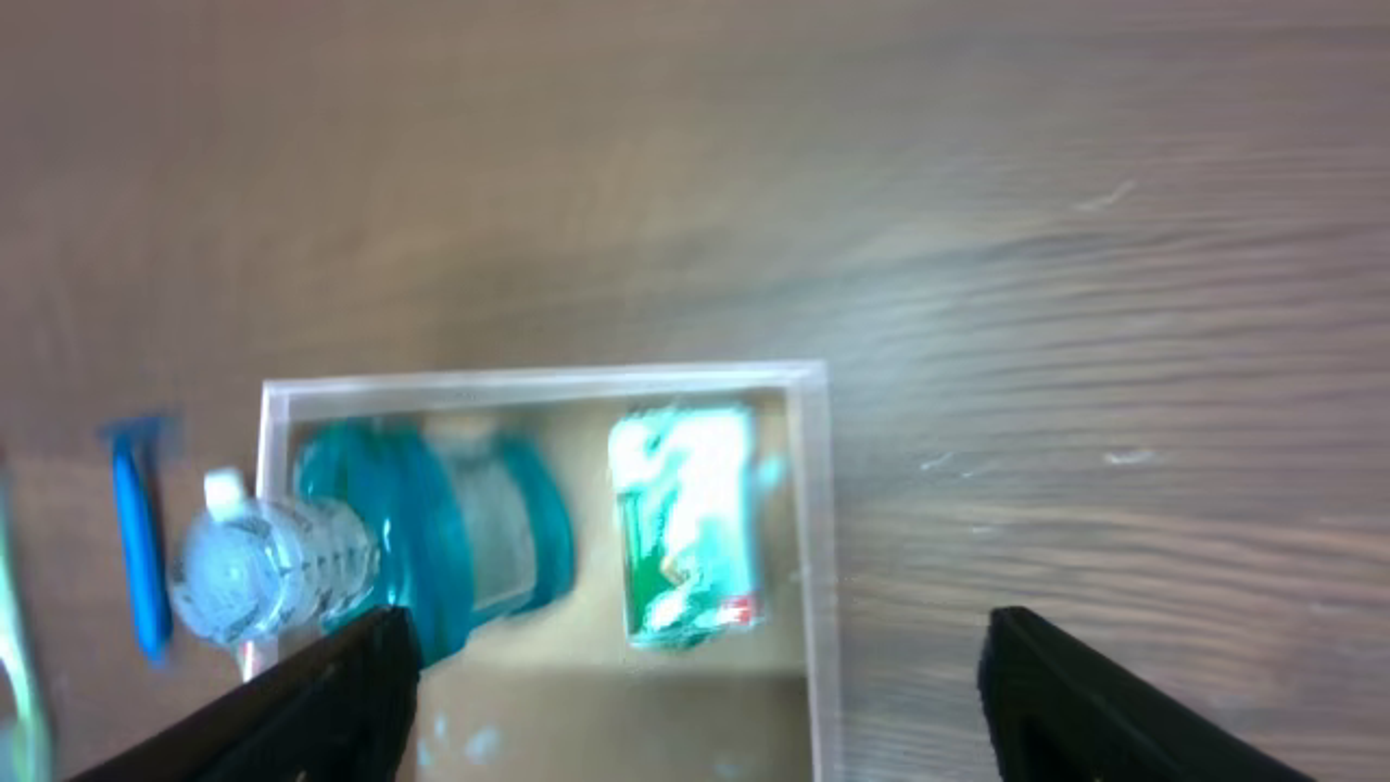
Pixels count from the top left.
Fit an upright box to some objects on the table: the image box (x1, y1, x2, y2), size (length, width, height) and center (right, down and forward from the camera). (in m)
- blue razor: [102, 415, 172, 663], [0.122, 0.032, 0.016], [-0.276, 0.071, 0.346] m

